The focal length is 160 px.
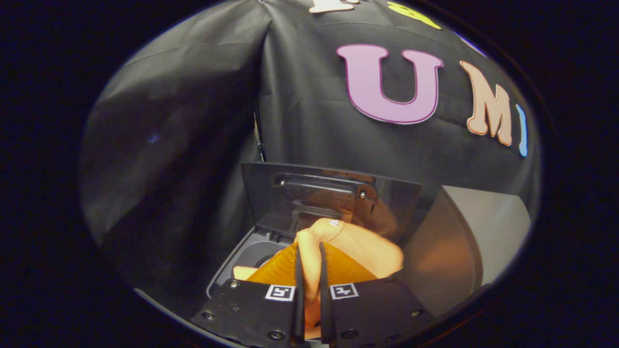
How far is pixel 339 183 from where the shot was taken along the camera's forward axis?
0.277m

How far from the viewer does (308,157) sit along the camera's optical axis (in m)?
0.535

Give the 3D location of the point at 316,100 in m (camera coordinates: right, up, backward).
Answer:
(0.010, 0.286, -0.435)

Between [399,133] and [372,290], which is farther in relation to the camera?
[399,133]

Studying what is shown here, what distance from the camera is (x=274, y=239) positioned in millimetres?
343

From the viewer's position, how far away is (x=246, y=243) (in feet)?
1.057

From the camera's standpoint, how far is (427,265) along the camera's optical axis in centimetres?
19.6

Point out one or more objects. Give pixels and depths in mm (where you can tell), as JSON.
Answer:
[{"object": "washing machine lid", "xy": [396, 198], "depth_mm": 257}, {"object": "orange clothes", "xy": [355, 249]}]

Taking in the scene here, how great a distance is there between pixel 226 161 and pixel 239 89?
22.9 cm

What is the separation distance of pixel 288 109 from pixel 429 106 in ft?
1.373

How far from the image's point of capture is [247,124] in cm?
41.8

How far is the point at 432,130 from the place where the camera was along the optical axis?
0.347m

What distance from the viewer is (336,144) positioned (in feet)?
1.624

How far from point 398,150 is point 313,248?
1.436 feet

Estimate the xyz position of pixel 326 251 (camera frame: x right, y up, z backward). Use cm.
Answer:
(1.0, -6.8, -12.1)

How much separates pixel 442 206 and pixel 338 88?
447 millimetres

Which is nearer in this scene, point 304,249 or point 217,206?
point 304,249

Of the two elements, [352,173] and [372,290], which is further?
[352,173]
